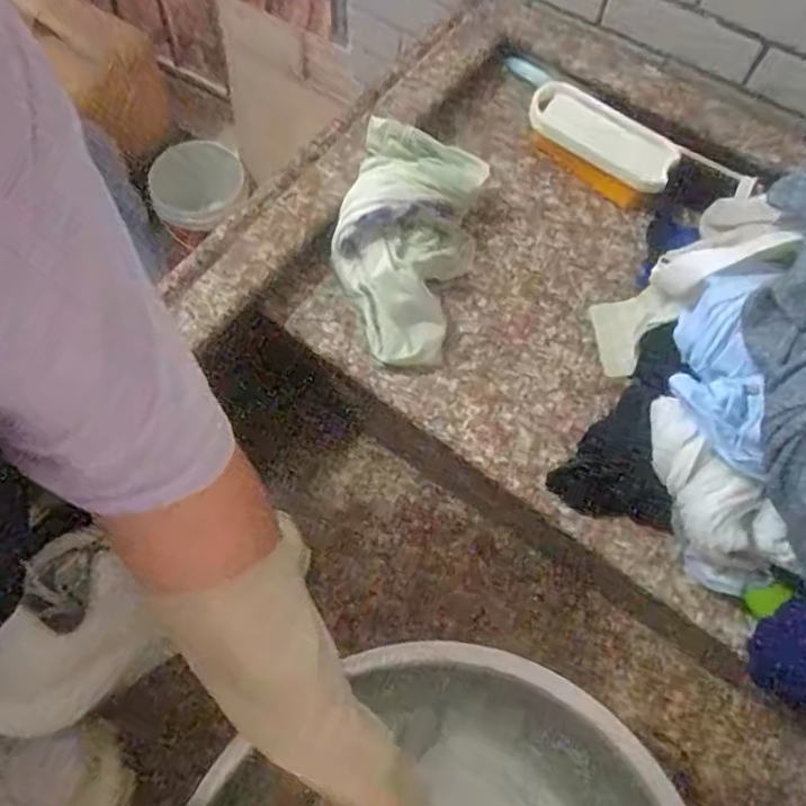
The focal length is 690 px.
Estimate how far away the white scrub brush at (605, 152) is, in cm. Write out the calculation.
Opposite edges: (529, 106), (666, 185)
Physical span parallel to the image plane ≈ 15.1 cm
Apparent span = sqrt((666 - 529)^2 + (185 - 106)^2) = 158 px
Distance from the camera = focal length * physical span / apparent span = 690 * 15.1 / 158 = 65.9 cm
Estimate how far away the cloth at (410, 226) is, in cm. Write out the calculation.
Opposite edges: (451, 145), (383, 364)
Physical span parallel to the image plane ≈ 19.2 cm
Apparent span = sqrt((451 - 383)^2 + (364 - 145)^2) = 229 px
Distance from the camera = focal length * physical span / apparent span = 690 * 19.2 / 229 = 57.9 cm
